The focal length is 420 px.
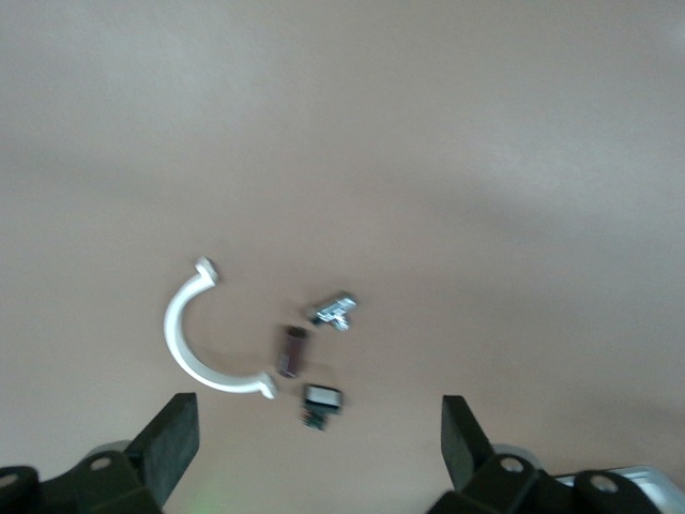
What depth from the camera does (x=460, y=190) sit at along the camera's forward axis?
49.2 cm

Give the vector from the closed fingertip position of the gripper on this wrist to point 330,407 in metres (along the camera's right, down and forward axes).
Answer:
(-0.010, 0.129, 0.380)

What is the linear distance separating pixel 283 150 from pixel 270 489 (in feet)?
1.625

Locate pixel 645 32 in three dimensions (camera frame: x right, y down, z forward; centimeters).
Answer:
(32.5, -24.8, 44.6)

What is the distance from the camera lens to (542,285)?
1.752 ft

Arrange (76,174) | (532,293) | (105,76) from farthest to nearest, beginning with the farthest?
(532,293)
(76,174)
(105,76)

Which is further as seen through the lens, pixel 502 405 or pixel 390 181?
pixel 502 405

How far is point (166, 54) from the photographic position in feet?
1.430

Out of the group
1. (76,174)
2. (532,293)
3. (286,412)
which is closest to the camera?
(76,174)

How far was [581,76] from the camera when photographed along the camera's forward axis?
18.01 inches

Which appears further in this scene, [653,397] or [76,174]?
[653,397]

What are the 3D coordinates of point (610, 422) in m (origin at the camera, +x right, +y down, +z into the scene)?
(0.390, 0.237, 0.606)

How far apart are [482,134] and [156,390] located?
20.89 inches

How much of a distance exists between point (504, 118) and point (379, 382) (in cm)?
36.9

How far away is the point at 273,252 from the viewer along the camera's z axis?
0.507 metres

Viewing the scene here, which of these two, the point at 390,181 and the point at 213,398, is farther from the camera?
the point at 213,398

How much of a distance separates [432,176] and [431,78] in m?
0.106

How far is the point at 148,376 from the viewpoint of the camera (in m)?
0.554

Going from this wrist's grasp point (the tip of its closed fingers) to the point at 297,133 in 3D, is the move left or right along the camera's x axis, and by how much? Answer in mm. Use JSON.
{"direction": "left", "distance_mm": 45}

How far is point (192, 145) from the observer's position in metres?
0.465

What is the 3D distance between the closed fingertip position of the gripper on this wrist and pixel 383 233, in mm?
358

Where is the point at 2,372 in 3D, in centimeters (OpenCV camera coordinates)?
(-45.4, 14.6, 54.4)

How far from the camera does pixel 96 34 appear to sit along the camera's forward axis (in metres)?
0.428

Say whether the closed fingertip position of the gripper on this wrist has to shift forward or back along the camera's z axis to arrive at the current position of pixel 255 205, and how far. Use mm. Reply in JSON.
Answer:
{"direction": "forward", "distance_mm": 324}

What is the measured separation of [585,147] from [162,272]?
52.9 centimetres

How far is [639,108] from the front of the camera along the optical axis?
47.0 cm

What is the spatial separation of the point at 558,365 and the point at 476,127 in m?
0.346
